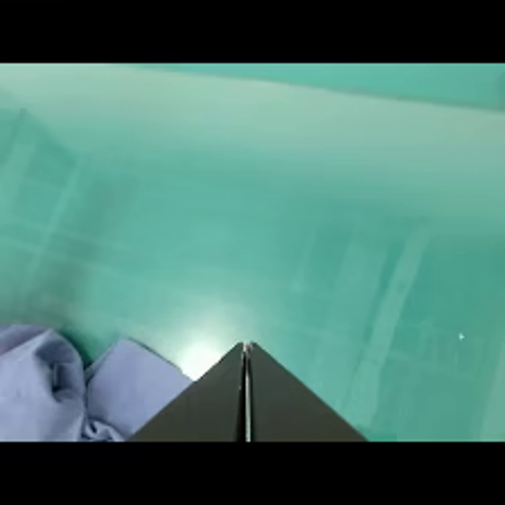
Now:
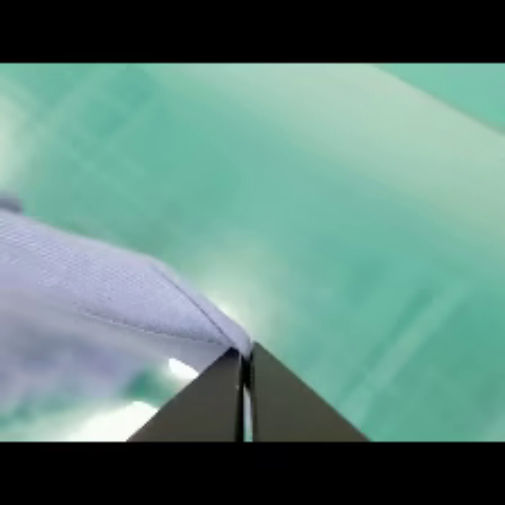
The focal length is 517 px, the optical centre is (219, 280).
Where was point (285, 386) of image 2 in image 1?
on the gripper
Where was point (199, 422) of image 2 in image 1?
on the gripper
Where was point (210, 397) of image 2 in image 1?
on the gripper
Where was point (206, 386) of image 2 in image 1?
on the gripper
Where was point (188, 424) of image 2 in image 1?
on the gripper
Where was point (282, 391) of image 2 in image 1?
on the gripper
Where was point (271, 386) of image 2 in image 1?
on the gripper
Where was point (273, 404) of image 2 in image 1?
on the gripper
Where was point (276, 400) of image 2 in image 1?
on the gripper
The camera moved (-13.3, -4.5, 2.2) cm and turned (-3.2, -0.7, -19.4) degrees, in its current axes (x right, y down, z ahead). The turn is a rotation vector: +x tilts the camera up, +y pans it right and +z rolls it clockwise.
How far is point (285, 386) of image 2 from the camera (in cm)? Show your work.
Same point in image 1: it moves with the camera, so can't triangulate
Depth ≈ 13.0 cm
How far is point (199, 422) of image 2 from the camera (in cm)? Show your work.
Same point in image 1: it moves with the camera, so can't triangulate
Depth ≈ 11.1 cm
